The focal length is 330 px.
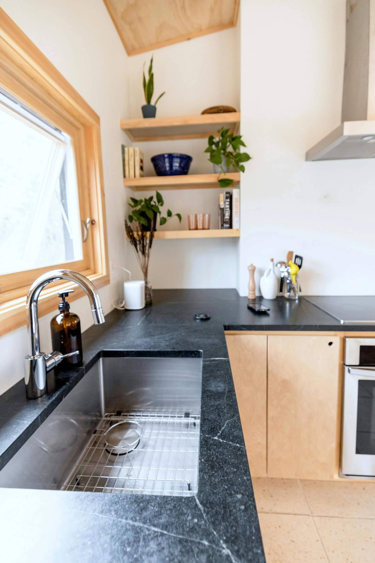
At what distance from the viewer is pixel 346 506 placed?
160cm

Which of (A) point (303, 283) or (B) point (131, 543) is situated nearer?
(B) point (131, 543)

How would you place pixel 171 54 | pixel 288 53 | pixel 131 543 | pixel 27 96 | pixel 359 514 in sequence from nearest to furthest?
1. pixel 131 543
2. pixel 27 96
3. pixel 359 514
4. pixel 288 53
5. pixel 171 54

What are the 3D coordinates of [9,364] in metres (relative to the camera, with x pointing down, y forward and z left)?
(0.25, 0.99, 0.54)

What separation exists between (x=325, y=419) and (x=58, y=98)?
193cm

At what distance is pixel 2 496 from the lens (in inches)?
24.3

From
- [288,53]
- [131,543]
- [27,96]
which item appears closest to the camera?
[131,543]

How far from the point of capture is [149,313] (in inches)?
74.5

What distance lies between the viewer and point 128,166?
2.22 m

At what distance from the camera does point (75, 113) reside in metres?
1.56

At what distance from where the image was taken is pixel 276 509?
160 cm

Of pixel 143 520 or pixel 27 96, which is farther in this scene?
pixel 27 96

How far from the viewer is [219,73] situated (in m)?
2.38

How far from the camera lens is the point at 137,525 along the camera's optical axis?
0.52 metres

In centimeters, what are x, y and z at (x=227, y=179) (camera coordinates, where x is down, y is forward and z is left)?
(-65, 208, -26)

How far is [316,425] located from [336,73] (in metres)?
2.06

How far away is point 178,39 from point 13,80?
1703 mm

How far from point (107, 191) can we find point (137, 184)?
34 cm

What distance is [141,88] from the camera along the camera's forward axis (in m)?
2.44

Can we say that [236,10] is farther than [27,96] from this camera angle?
Yes

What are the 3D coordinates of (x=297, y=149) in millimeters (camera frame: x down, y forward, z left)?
(-845, 2090, -706)

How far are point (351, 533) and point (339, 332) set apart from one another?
89 cm

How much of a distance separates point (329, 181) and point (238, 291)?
3.02ft
